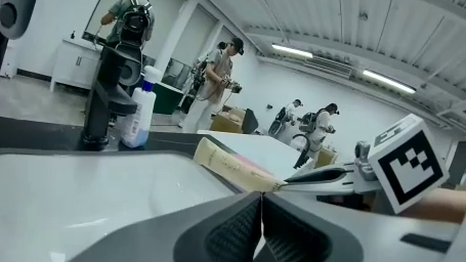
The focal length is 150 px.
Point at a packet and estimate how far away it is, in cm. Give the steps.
Location: (233, 164)
Edges: (230, 183), (245, 159)
Size in the image = sqrt((245 - 230)^2 + (183 - 159)^2) = 28 px
Physical size ≈ 4.1 cm
Depth = focal length * physical size / size in the image = 150 * 4.1 / 28 = 22.0 cm
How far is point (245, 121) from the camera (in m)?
2.55
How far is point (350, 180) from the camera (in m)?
0.15
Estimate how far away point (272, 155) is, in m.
1.41
